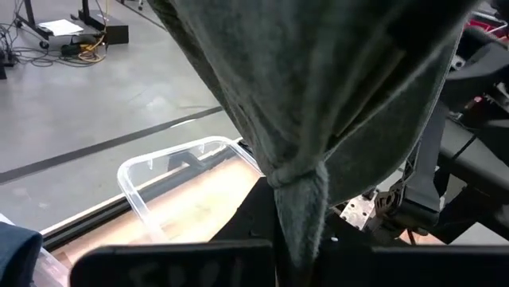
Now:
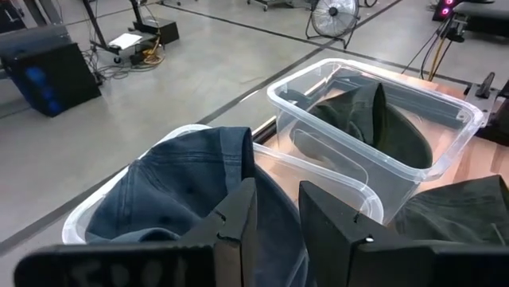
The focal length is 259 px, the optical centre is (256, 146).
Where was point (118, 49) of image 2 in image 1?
[49, 33]
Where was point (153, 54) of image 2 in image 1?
[91, 51]
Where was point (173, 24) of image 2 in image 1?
[125, 27]
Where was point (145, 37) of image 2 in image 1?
[88, 31]
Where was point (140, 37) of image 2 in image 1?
[81, 29]
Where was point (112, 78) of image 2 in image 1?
[29, 63]
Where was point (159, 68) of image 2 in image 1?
[94, 67]
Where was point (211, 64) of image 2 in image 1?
[153, 80]
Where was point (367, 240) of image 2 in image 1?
on the gripper
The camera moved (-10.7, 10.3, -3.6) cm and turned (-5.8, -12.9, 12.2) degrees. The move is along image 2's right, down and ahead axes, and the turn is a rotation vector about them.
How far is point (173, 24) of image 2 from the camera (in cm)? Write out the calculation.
Match in image 1: (125, 27)
Lens distortion: small
Without the rotation = (125, 27) rotated by (5.8, 12.9, -12.2) degrees = (164, 30)
Shift in x = 164 - 173 = -9 px, too small to triangulate
Depth ≈ 312.8 cm
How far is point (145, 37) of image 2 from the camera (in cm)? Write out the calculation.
Match in image 1: (88, 31)
Lens distortion: small
Without the rotation = (88, 31) rotated by (5.8, 12.9, -12.2) degrees = (136, 44)
Shift in x = 136 - 145 = -9 px, too small to triangulate
Depth ≈ 293.4 cm
